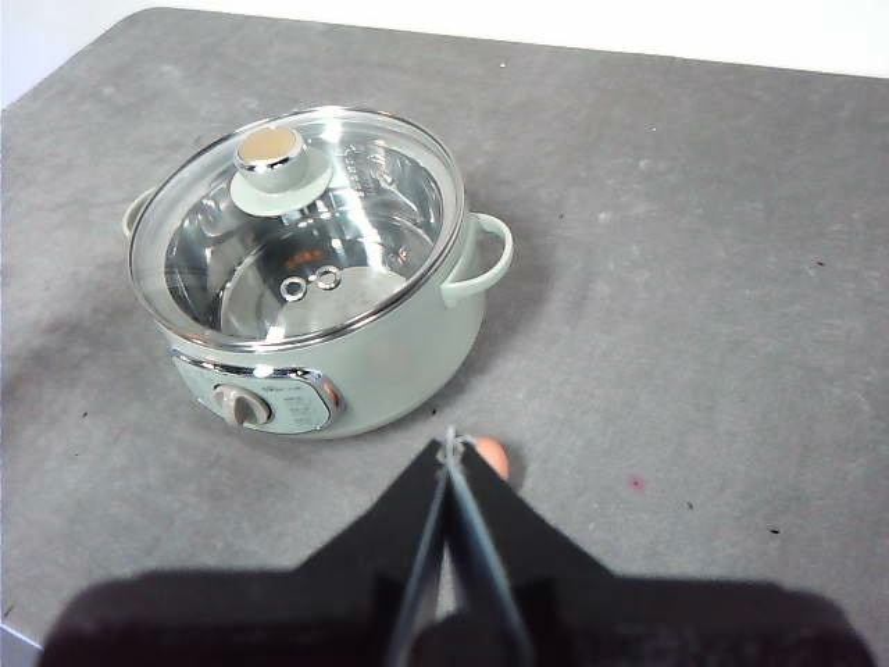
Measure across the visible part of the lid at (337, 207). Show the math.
Actual size ≈ 23.4 cm
Edges: (145, 304), (448, 153)
Apparent size = sqrt((448 - 145)^2 + (304 - 153)^2) = 339 px
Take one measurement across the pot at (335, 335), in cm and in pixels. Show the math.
Actual size ≈ 22.5 cm
Edges: (171, 355), (464, 192)
Apparent size = sqrt((464 - 171)^2 + (355 - 192)^2) = 335 px
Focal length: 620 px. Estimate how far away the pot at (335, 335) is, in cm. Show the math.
Depth = focal length * actual size / apparent size = 620 * 22.5 / 335 = 41.6 cm
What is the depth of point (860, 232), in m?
0.54
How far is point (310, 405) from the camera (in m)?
0.41
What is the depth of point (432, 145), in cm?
46.8
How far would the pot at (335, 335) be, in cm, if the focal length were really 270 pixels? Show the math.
Depth = focal length * actual size / apparent size = 270 * 22.5 / 335 = 18.1 cm
